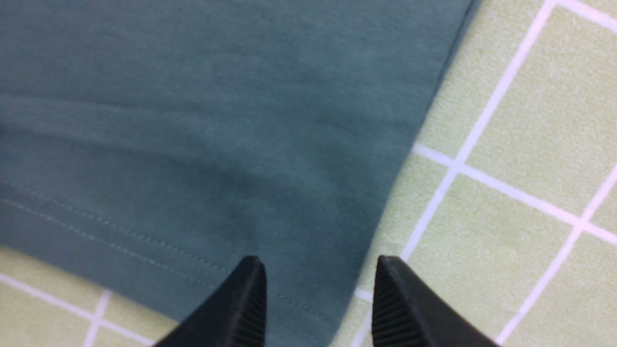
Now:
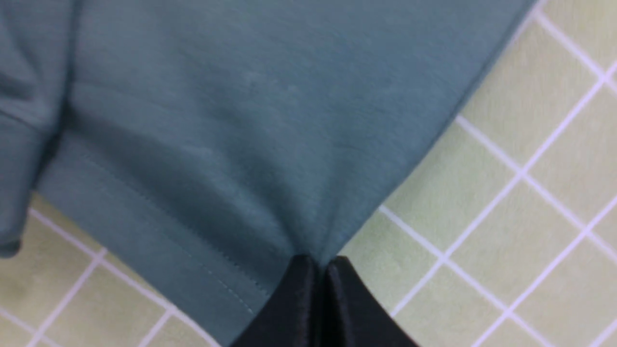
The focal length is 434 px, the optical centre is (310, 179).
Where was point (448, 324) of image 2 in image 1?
[603, 324]
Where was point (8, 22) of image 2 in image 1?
out of view
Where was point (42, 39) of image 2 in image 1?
out of view
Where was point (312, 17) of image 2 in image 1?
out of view
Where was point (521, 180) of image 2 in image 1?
out of view
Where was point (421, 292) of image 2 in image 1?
[553, 287]
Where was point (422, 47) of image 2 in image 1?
out of view
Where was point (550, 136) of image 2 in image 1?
out of view
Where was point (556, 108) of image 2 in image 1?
out of view
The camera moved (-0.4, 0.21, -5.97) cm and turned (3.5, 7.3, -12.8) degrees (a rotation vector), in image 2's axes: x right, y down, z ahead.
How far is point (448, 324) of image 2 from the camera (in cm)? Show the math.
Same point in image 1: (603, 324)
Lens distortion: small
With the camera's turn undone = (603, 324) rotated by (-3.5, -7.3, 12.8) degrees = (496, 396)
Parallax in y = 396 - 324 = 72 px
Pixels from centre = 396 - 179 = 217 px
Depth = (focal length * move down - pixels from centre * move ahead) / parallax = (434 * 0.21 - 217 * (-5.97)) / 72 = (91.14 - (-1295.49)) / 72 = 1386.63 / 72 = 19.3 cm
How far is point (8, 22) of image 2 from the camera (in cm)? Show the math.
Same point in image 1: out of view, so can't triangulate
Depth: about 15.9 cm
